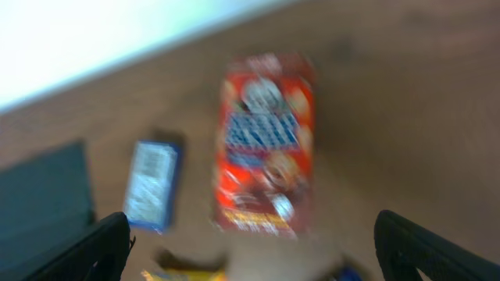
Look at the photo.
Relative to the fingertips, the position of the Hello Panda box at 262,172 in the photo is higher.
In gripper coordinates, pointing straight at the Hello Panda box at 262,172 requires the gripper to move down.
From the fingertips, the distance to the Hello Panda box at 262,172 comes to 9.8 centimeters.
